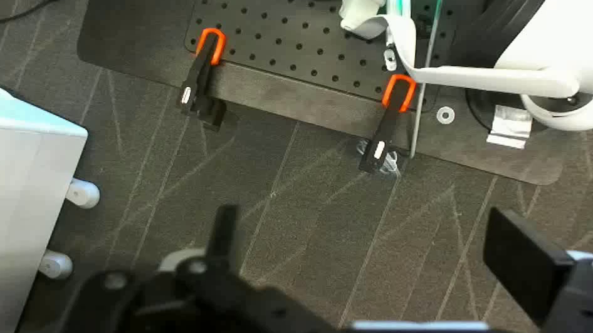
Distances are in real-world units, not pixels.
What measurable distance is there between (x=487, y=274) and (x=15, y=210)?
1231mm

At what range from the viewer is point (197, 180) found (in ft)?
4.383

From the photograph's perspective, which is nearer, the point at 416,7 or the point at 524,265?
the point at 524,265

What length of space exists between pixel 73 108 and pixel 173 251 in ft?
1.754

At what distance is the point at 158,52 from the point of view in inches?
22.35

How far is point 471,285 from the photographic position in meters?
1.245

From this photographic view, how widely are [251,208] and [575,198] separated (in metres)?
0.855

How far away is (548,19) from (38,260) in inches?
55.96

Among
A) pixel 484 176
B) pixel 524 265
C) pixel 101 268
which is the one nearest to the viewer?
pixel 524 265

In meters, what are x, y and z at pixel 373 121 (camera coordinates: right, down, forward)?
(0.089, -0.052, 0.535)

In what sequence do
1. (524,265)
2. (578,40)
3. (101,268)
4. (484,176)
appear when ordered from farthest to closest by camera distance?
(101,268), (484,176), (578,40), (524,265)

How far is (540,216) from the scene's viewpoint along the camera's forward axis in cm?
122.7

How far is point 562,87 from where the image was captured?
14.42 inches

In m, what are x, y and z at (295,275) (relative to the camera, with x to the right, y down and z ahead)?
(-0.004, 0.306, 1.303)

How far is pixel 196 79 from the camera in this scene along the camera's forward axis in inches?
20.33

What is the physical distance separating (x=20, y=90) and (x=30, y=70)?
0.231 ft

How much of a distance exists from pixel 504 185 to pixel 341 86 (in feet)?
2.861

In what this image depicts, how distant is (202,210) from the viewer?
1.335 meters

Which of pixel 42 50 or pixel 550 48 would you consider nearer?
pixel 550 48

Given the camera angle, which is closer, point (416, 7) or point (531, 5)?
point (531, 5)

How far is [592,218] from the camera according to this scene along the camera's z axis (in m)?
1.213

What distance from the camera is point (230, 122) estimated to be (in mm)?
1322

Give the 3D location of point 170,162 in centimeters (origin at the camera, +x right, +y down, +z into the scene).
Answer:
(-37.4, -1.2, 134.5)
